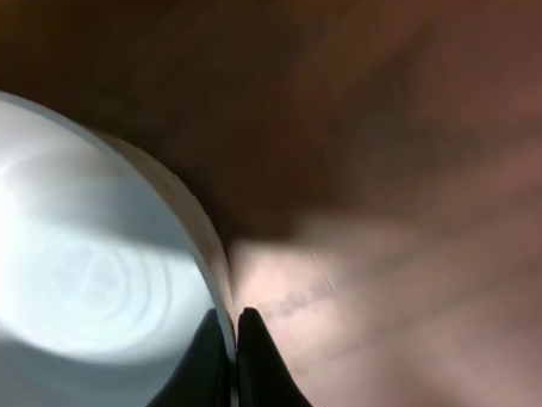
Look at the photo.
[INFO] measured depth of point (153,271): 13cm
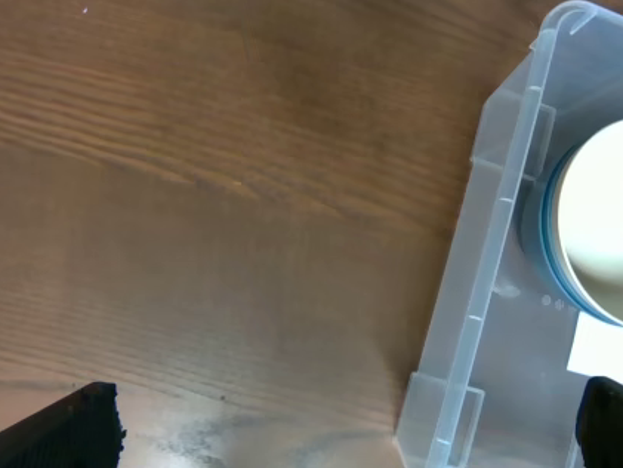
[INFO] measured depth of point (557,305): 45cm
